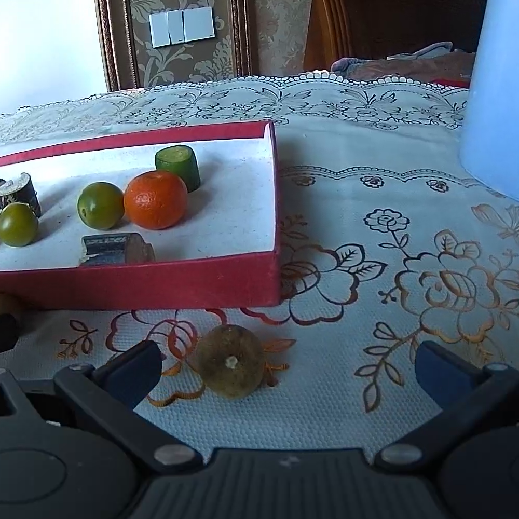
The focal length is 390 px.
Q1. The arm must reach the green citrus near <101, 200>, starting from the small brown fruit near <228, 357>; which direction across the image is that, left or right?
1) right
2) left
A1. 2

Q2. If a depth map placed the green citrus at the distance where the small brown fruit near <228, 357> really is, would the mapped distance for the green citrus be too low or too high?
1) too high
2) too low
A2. 2

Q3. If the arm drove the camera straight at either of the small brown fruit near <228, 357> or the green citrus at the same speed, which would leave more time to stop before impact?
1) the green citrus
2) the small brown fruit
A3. 1

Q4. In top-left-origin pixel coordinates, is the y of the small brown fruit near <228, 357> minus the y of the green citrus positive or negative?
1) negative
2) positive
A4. 2

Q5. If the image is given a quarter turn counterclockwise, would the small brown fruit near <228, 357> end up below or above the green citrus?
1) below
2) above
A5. 2

